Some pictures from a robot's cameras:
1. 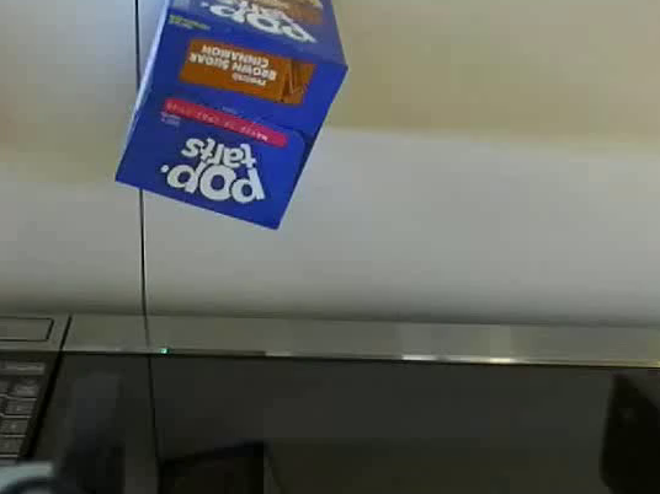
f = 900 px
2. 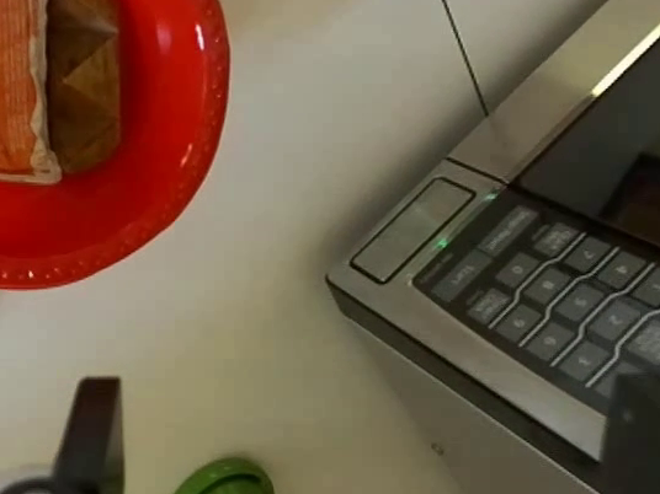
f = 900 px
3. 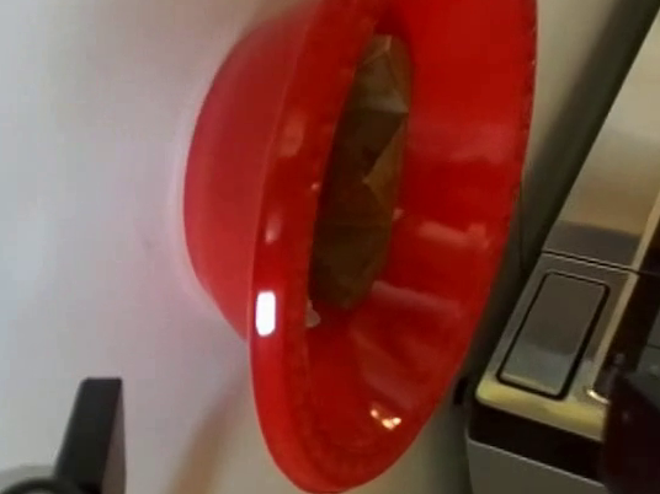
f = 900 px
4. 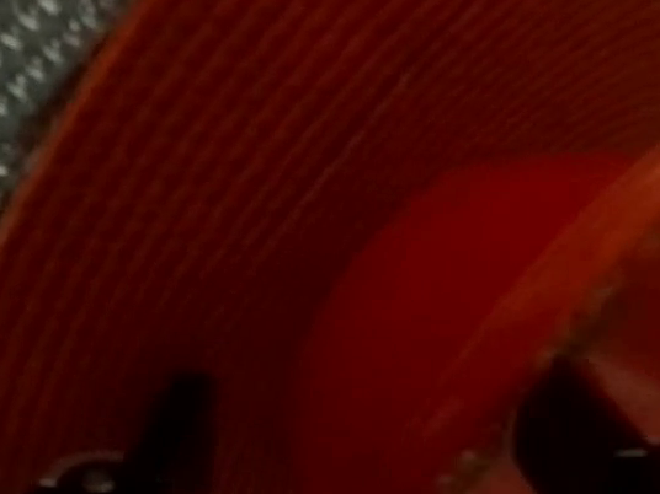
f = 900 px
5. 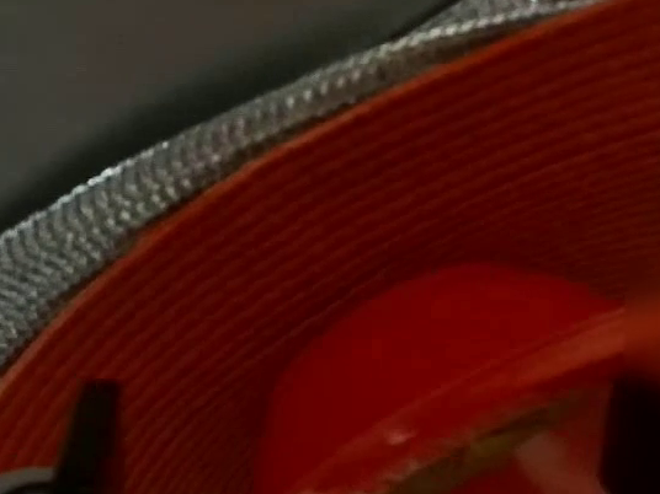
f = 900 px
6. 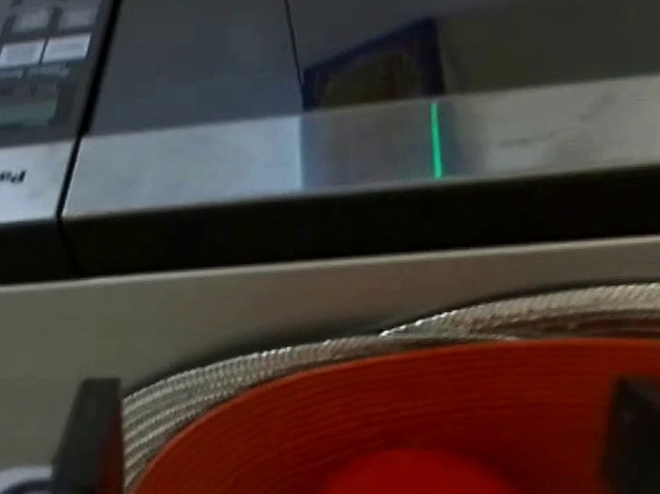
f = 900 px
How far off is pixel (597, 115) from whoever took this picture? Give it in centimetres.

29.6 cm.

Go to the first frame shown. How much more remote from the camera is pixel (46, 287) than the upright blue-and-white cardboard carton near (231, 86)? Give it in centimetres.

20.7 cm.

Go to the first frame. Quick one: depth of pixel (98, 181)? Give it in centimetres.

60.1 cm.

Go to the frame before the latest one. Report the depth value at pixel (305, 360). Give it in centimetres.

21.1 cm.

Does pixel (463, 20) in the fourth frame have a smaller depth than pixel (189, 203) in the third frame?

Yep.

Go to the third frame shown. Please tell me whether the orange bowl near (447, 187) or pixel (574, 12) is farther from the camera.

Pixel (574, 12).

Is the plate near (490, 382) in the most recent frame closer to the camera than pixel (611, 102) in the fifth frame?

Nope.

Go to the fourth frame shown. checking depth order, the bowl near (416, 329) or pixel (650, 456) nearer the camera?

Pixel (650, 456).

